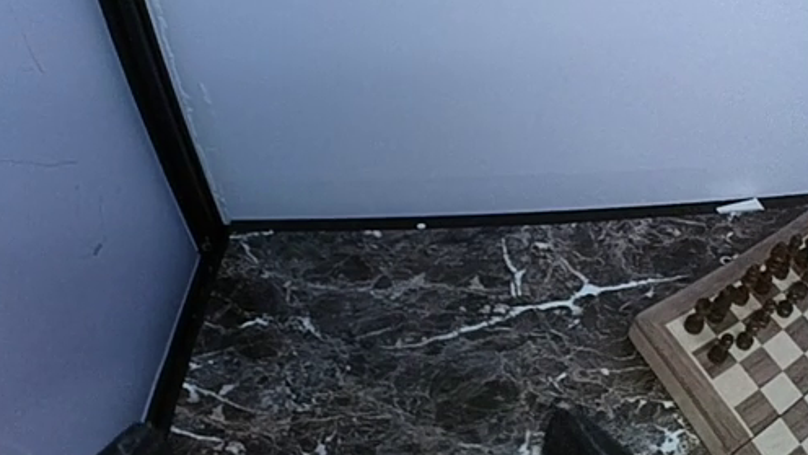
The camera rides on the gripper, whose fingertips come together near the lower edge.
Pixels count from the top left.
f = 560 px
To get my fingers lined up with the board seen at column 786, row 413, which way and how far do I move sideways? A rough figure will do. Say it as you would aloud.
thirty-three centimetres right
Does the robot need to move its hand up or down, as its camera sees things, to point at the board?
down
How far in the gripper's pointing direction does the board lie beyond the fingertips? A rough figure will do. Say it as you would aloud.
thirteen centimetres
